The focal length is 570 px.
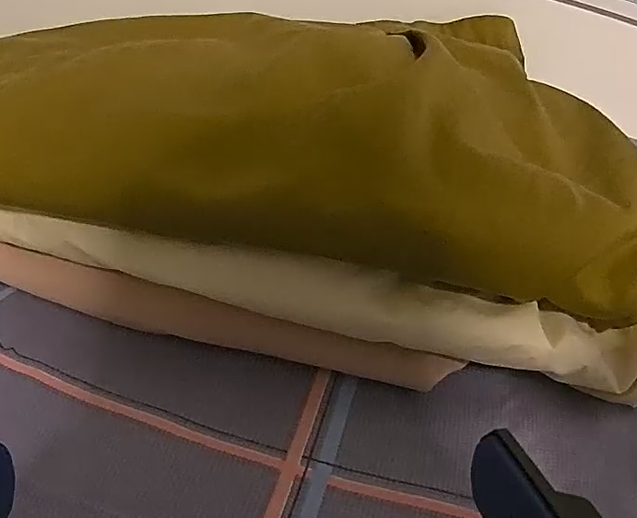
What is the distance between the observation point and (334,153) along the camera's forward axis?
0.205 meters

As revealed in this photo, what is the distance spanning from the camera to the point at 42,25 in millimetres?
504

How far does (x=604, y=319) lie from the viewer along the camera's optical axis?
0.201 metres

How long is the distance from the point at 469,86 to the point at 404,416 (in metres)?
0.145

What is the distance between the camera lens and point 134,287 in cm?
22.8

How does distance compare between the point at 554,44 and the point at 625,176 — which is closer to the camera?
the point at 625,176

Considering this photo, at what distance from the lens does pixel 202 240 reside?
0.699 feet

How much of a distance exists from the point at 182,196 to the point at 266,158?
0.034m

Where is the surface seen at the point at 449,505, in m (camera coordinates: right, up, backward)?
(0.044, -0.078, -0.168)

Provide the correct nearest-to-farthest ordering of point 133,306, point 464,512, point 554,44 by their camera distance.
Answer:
point 464,512, point 133,306, point 554,44

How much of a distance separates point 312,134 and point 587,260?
0.370ft

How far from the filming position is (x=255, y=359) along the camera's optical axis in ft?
0.744

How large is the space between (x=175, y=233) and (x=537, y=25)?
35.4cm

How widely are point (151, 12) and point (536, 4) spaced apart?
0.337m

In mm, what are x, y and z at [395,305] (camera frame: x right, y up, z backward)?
(28, -17, -206)

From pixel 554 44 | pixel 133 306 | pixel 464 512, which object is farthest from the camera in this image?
pixel 554 44

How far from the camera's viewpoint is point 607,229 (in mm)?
197

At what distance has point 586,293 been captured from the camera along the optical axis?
0.645 feet

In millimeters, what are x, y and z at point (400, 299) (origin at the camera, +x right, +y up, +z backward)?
(30, -14, -206)

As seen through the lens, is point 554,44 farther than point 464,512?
Yes

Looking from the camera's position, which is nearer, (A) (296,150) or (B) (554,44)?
(A) (296,150)

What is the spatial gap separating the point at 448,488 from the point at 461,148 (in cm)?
12.1

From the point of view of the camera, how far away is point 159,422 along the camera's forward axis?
195 mm
